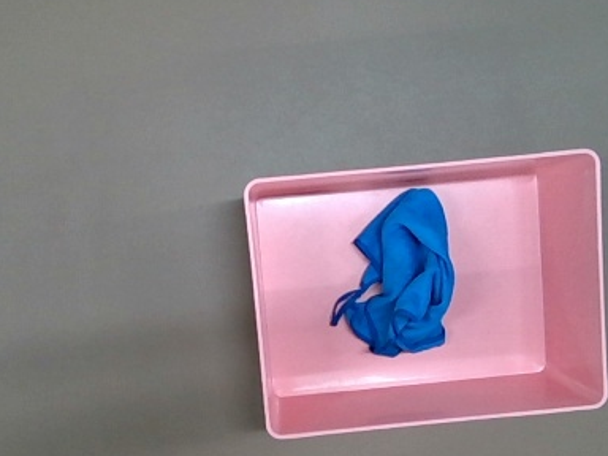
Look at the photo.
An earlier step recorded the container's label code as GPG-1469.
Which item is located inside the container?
A crumpled blue cloth

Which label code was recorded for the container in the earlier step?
GPG-1469

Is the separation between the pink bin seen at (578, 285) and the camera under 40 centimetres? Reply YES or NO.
NO

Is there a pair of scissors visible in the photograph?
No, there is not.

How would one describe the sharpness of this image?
Slightly soft and grainy

